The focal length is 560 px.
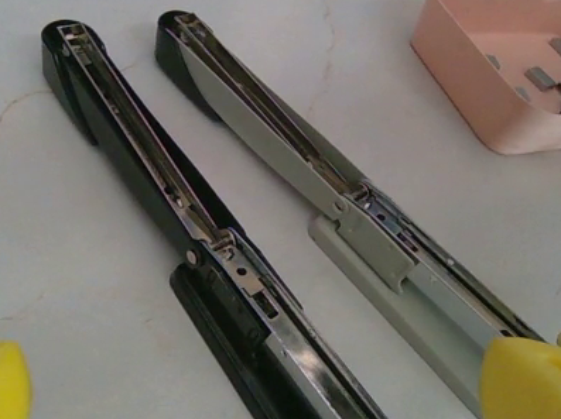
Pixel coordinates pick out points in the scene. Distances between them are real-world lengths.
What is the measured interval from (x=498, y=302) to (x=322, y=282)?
0.074 m

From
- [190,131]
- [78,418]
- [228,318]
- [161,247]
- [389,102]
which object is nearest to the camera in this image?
[78,418]

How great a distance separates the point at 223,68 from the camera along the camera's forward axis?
278mm

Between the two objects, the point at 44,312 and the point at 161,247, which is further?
the point at 161,247

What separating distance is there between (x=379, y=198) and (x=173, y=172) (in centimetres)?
9.5

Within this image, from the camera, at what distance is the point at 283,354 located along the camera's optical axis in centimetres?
20.1

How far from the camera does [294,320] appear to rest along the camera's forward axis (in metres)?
0.210

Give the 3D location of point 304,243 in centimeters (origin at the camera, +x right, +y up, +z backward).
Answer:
(1.1, -1.6, -26.6)

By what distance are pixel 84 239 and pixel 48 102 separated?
0.081m

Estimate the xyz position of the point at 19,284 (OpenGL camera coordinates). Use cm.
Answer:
(-10.1, -2.9, -21.1)

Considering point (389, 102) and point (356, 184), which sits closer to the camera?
point (356, 184)

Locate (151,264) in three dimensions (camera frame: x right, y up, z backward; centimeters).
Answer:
(-5.4, -2.3, -23.4)

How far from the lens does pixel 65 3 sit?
0.309 metres

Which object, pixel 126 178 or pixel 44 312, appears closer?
pixel 44 312

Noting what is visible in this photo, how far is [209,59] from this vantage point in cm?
27.9

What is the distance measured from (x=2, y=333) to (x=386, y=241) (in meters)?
0.158

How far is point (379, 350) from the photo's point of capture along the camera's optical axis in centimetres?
24.6

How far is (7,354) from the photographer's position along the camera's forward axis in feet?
0.288

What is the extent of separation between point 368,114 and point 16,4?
21.4 centimetres

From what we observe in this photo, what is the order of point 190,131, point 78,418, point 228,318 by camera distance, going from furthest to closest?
1. point 190,131
2. point 228,318
3. point 78,418

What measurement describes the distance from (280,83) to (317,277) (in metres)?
0.127

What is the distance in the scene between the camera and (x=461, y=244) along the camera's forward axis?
297 millimetres

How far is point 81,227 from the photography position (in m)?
0.233
